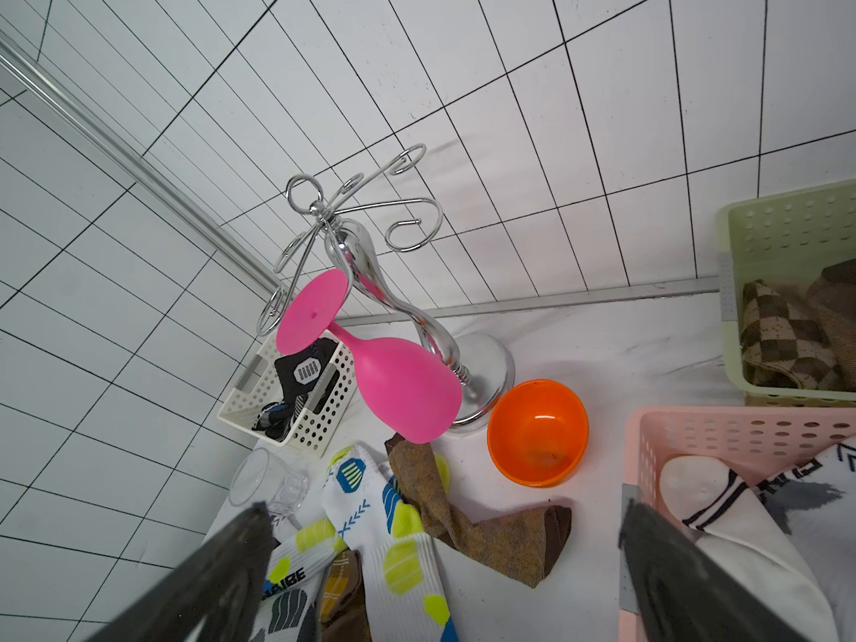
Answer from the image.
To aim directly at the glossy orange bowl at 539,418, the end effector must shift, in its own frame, down.
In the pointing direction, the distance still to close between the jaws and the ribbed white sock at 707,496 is 154 millimetres.
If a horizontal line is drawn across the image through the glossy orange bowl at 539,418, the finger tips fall below it.
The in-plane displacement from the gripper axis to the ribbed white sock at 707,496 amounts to 227 millimetres to the right and 178 millimetres down.
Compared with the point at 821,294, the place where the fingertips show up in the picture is lower.
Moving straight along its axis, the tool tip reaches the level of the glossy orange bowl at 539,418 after 273 millimetres.
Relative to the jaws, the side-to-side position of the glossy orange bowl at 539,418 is 111 millimetres to the right.
